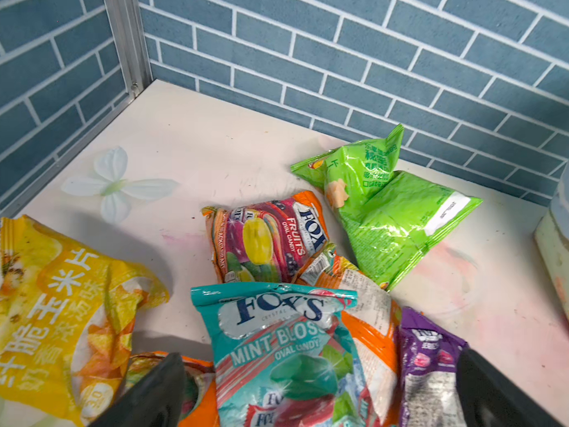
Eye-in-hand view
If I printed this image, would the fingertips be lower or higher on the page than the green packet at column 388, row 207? lower
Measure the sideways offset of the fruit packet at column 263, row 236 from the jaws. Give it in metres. left: 0.060 m
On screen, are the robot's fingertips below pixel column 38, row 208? yes
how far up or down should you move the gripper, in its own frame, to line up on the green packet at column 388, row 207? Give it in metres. down: 0.062 m
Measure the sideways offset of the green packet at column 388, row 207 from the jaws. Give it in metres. right: 0.076 m
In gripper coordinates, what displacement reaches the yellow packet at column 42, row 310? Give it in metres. left: 0.181 m, down: 0.053 m, forward: 0.067 m
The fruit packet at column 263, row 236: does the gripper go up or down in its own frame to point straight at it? down
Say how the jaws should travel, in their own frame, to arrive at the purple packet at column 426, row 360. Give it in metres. right: 0.097 m, down: 0.151 m, forward: 0.100 m
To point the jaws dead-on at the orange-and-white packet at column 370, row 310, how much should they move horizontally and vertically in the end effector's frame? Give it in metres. right: 0.048 m, down: 0.125 m
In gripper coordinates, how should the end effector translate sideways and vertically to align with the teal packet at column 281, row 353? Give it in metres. left: 0.028 m, down: 0.090 m
